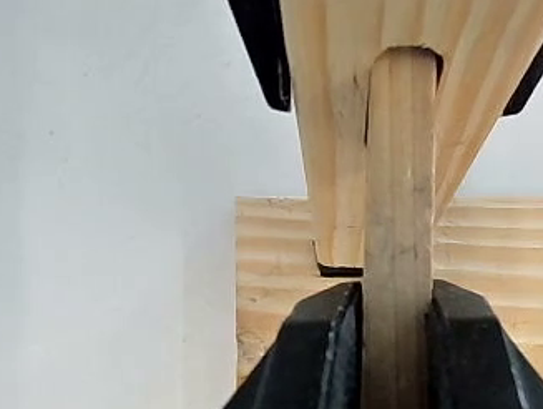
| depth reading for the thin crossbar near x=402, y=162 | 90 mm |
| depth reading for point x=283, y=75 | 103 mm |
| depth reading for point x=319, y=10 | 84 mm |
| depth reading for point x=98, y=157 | 226 mm |
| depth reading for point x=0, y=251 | 223 mm |
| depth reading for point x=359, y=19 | 85 mm |
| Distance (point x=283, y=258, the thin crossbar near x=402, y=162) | 120 mm |
